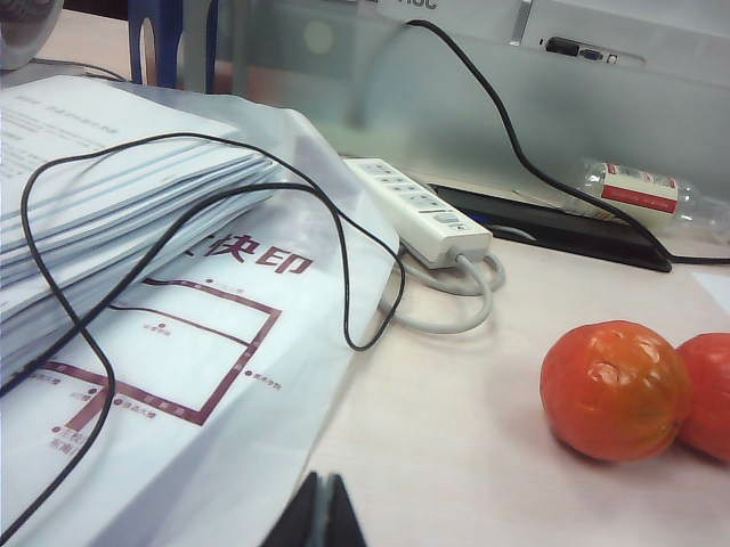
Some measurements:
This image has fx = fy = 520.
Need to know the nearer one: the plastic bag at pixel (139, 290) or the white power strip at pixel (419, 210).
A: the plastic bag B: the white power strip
A
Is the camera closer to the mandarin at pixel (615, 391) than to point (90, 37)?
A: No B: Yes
B
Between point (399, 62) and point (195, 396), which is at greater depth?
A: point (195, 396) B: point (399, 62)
B
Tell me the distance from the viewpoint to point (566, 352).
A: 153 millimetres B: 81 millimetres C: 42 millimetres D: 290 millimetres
D
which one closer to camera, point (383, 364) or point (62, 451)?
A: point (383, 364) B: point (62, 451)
B
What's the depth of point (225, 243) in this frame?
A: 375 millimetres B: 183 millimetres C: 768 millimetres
A
